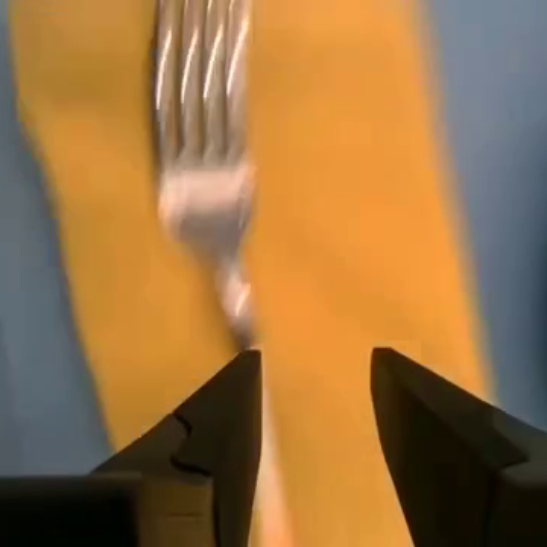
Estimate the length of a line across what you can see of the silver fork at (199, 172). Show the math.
True size ~ 2.7 cm
Opposite edges: (159, 173), (253, 172)
Apparent size = sqrt((253 - 159)**2 + (173 - 172)**2) = 94 px
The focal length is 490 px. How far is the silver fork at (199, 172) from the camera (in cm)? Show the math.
Depth = focal length * true size / apparent size = 490 * 2.7 / 94 = 14.1 cm
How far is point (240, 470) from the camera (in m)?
0.077
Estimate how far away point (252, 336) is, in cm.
14.5
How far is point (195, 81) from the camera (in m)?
0.134
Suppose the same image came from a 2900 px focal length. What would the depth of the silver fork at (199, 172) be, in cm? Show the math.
Depth = focal length * true size / apparent size = 2900 * 2.7 / 94 = 83.3 cm
